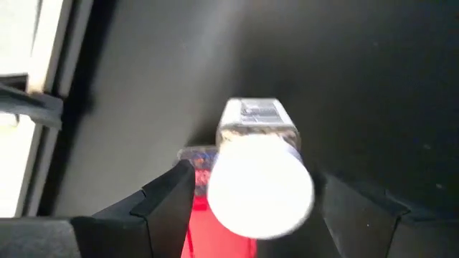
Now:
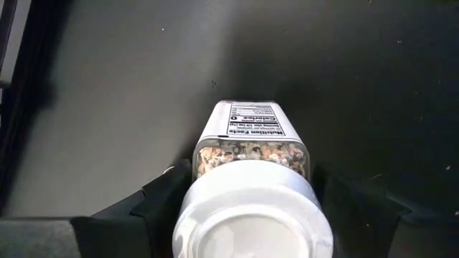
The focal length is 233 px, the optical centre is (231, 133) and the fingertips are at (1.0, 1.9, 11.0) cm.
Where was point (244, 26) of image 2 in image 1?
[252, 29]
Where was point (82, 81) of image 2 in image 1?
[118, 89]
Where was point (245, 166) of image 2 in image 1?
[255, 139]
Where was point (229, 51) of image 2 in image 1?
[236, 55]
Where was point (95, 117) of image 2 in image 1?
[128, 118]
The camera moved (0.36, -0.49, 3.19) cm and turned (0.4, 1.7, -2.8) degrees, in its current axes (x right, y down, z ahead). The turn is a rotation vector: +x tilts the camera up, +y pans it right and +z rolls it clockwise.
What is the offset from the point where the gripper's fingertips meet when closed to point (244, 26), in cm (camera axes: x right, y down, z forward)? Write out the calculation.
In image 1: (252, 29)
Lens distortion: small
With the camera's turn undone = (252, 29) rotated by (-0.4, -1.7, 2.8) degrees = (250, 32)
Disparity in x = 250 - 244 = 6 px, too small to triangulate
Depth: about 14.2 cm
Right of the camera = (x - centre x) * depth / focal length = (244 - 231) * 14.2 / 233 = 0.8 cm
Down from the camera = (y - centre y) * depth / focal length = (26 - 133) * 14.2 / 233 = -6.5 cm
Offset = (right, down, depth) - fingertips = (0.8, -6.5, 14.2) - (1.0, 1.9, 11.0) = (-0.2, -8.4, 3.2) cm
Between the fingers? no
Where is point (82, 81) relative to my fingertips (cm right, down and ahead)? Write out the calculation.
In image 1: (118, 89)
Lens distortion: small
With the camera's turn undone = (118, 89) rotated by (-0.4, -1.7, 2.8) degrees = (112, 84)
Disparity in x = 112 - 82 = 30 px
Pixels from centre = 112 - 231 = -119 px
Depth = (focal length * move right - pixels from centre * move ahead) / disparity = (233 * 0.36 - (-119) * 3.19) / 30 = (83.88 - (-379.61)) / 30 = 463.49 / 30 = 15.4 cm
Right of the camera = (x - centre x) * depth / focal length = (82 - 231) * 15.4 / 233 = -9.8 cm
Down from the camera = (y - centre y) * depth / focal length = (81 - 133) * 15.4 / 233 = -3.4 cm
Offset = (right, down, depth) - fingertips = (-9.8, -3.4, 15.4) - (1.0, 1.9, 11.0) = (-10.8, -5.3, 4.4) cm
Between the fingers? no
